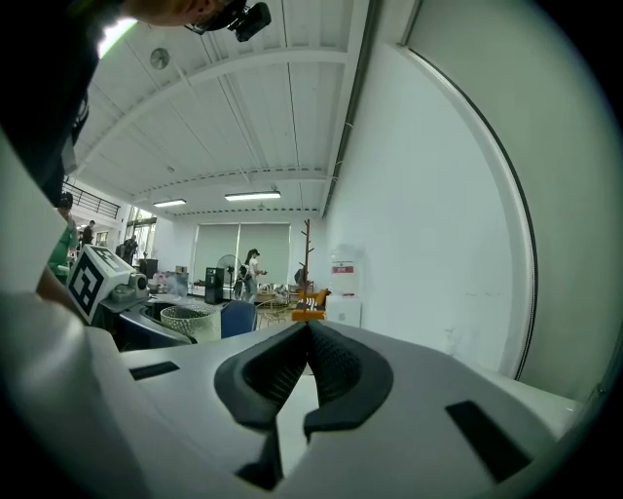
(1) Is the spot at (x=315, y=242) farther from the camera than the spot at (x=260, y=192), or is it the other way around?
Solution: The spot at (x=315, y=242).
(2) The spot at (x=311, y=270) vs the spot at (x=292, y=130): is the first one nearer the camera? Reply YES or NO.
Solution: NO.
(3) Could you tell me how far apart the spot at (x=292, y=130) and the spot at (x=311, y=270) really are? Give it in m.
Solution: 3.25 m.
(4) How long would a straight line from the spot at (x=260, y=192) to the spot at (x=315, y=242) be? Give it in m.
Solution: 2.05 m.
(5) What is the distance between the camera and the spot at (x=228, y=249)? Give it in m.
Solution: 4.01 m.
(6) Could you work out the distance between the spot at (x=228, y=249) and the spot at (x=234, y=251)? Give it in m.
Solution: 0.21 m.
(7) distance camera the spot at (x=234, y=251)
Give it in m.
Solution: 4.02 m.
